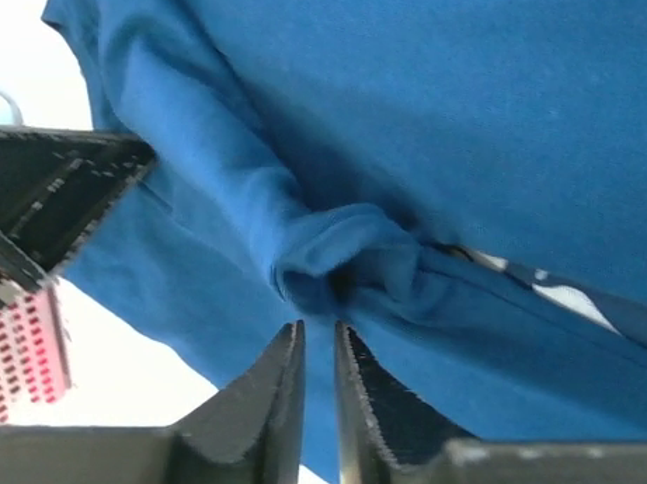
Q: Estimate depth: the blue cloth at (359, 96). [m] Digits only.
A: 0.164
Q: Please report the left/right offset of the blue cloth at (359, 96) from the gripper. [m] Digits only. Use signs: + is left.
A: -0.012
